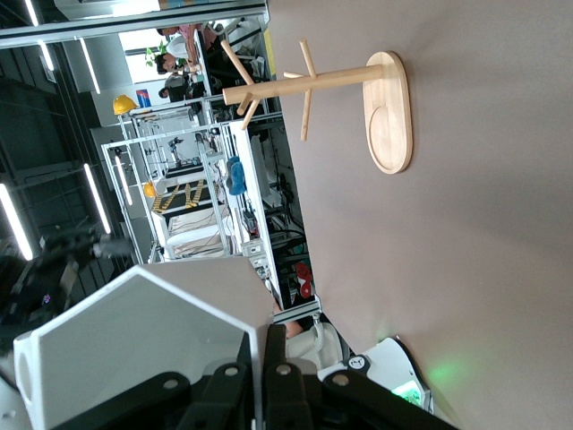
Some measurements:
[INFO] distant one of point (360, 253), point (115, 375): point (360, 253)
[INFO] farther-by point (409, 176) vs point (457, 149) (millimeters): 129
[INFO] closer one (point (175, 290), point (98, 411)): point (98, 411)
[INFO] point (337, 60) range from camera (millimeters): 790
[INFO] spatial distance point (175, 290) to point (360, 253) (millimeters): 824
